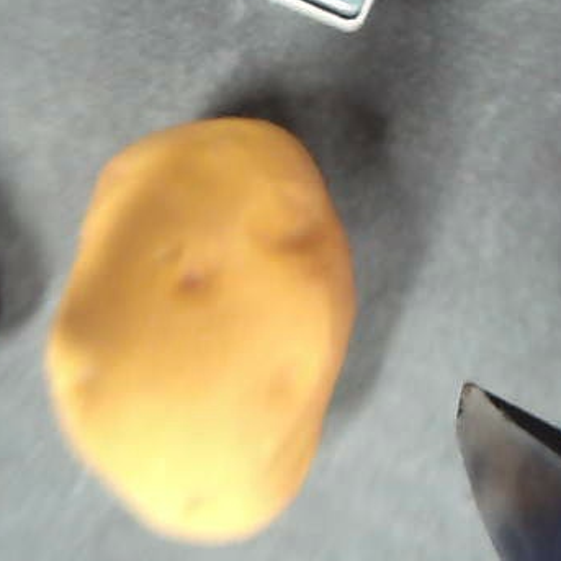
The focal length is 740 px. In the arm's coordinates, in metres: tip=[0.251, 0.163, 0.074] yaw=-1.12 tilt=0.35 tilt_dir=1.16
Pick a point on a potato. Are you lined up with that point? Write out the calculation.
Potato: pixel (205, 323)
Going straight down, the gripper lands at: (211, 392)
Error right in the image ≈ -0.002 m
Error up in the image ≈ 0.013 m
Image right, in the arm's axes = (cos(yaw), sin(yaw)) = (cos(-1.12), sin(-1.12)) = (0.436, -0.900)
Image up, in the arm's axes = (-sin(yaw), cos(yaw)) = (0.900, 0.436)
Move = error right × image right + error up × image up = -0.002 × (0.436, -0.900) + 0.013 × (0.900, 0.436) = (0.011, 0.007) m
Goal = tip + move = (0.251, 0.163) + (0.011, 0.007) = (0.262, 0.170) m
Distance to move = √(0.011² + 0.007²) = 0.013 m
Lined up (within 0.02 m)? 0.013 < 0.02, so yes
